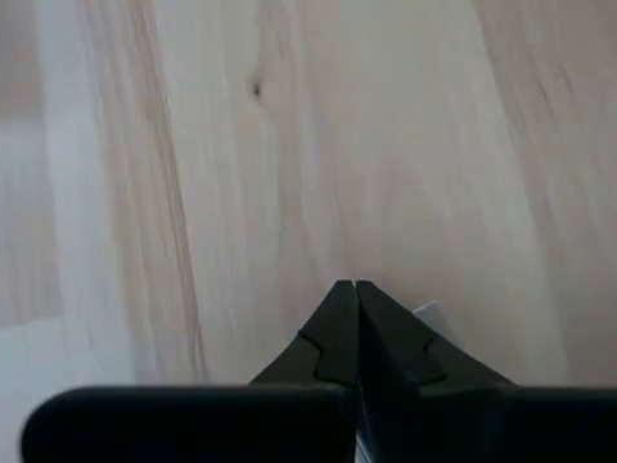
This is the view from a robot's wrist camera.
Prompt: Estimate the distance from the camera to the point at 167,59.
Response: ~5.2 in

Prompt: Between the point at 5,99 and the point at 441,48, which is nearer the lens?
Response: The point at 441,48

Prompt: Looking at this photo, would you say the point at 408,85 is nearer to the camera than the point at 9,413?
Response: Yes

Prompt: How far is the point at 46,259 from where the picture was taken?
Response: ~5.4 in

